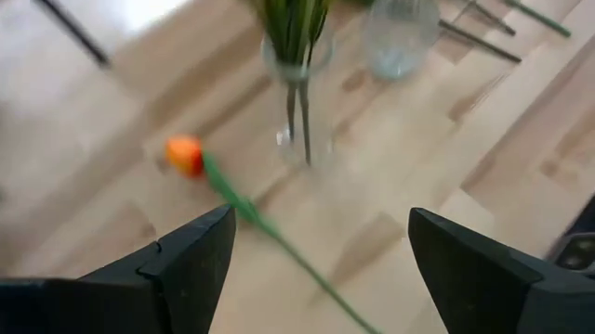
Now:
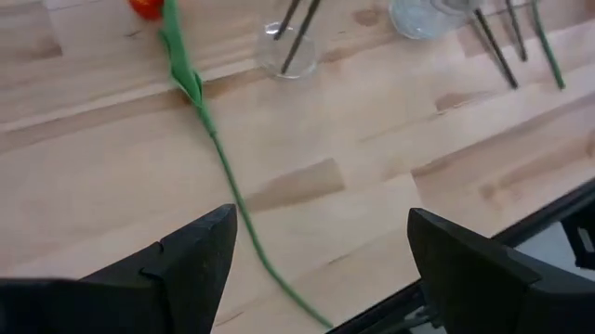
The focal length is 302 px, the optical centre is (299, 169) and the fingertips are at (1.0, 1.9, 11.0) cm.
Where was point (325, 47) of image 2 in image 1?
[331, 125]
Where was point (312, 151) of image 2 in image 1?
[361, 212]
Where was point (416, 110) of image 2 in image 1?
[435, 133]
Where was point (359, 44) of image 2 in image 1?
[357, 108]
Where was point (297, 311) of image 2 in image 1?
out of view
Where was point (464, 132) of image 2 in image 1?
[492, 124]
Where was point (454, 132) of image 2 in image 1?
[482, 130]
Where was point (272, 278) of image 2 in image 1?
out of view
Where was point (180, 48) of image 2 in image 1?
[226, 185]
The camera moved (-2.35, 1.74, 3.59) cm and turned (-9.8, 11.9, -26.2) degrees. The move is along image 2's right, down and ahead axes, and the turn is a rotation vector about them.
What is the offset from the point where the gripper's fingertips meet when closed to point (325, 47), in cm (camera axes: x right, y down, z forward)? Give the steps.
Match in image 1: (331, 125)
Lens distortion: small
Without the rotation = (331, 125) rotated by (9.8, -11.9, 26.2) degrees = (299, 78)
Shift in y = 78 - 47 = 31 px
Pixels from centre = 78 - 169 = -91 px
Depth = (focal length × move down - pixels from centre × move ahead) / shift = (302 × 1.74 - (-91) × 3.59) / 31 = (525.48 - (-326.69)) / 31 = 852.17 / 31 = 27.5 cm
Right of the camera = (x - centre x) × depth / focal length = (325 - 299) × 27.5 / 302 = 2.4 cm
Down from the camera = (y - centre y) × depth / focal length = (47 - 169) × 27.5 / 302 = -11.1 cm
Offset = (right, down, depth) - fingertips = (2.4, -11.1, 27.5) - (1.0, 1.9, 11.0) = (1.4, -13.0, 16.5) cm
Is that point where the fingertips would close? no
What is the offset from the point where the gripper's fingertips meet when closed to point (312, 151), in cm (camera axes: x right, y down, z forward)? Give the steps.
Match in image 1: (361, 212)
Lens distortion: small
Without the rotation = (361, 212) rotated by (9.8, -11.9, 26.2) degrees = (286, 170)
Shift in x = 286 - 312 = -26 px
Pixels from centre = 286 - 299 = -13 px
Depth = (focal length × move right - pixels from centre × move ahead) / shift = (302 × (-2.35) - (-13) × 3.59) / (-26) = (-709.7 - (-46.67)) / (-26) = -663.03 / (-26) = 25.5 cm
Right of the camera = (x - centre x) × depth / focal length = (312 - 299) × 25.5 / 302 = 1.1 cm
Down from the camera = (y - centre y) × depth / focal length = (151 - 169) × 25.5 / 302 = -1.5 cm
Offset = (right, down, depth) - fingertips = (1.1, -1.5, 25.5) - (1.0, 1.9, 11.0) = (0.1, -3.4, 14.5) cm
Is that point where the fingertips would close? no
